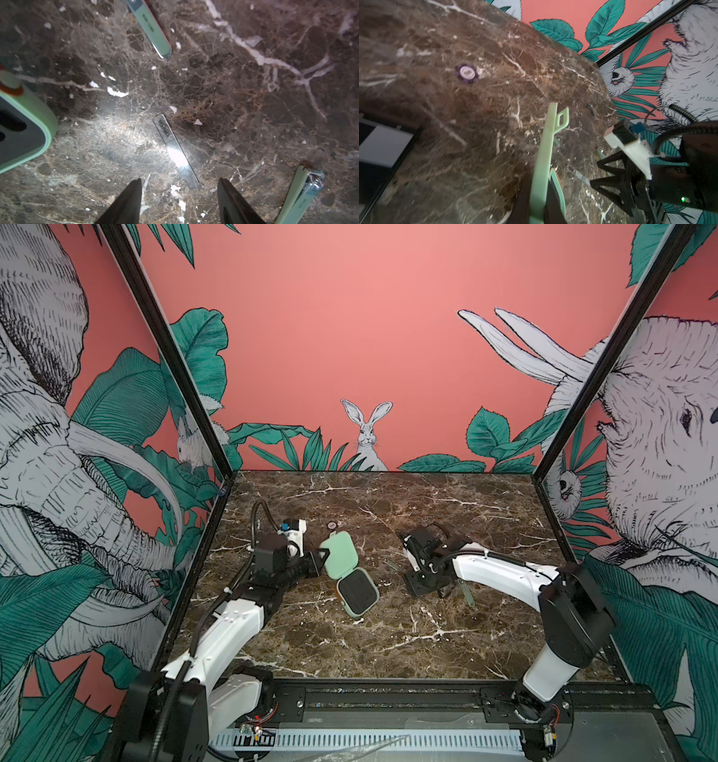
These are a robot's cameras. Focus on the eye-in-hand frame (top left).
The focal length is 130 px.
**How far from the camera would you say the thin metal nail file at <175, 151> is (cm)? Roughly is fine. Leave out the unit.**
14

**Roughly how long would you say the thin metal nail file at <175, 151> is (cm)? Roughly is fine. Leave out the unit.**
9

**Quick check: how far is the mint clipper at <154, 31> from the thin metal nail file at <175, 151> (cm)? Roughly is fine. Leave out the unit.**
11

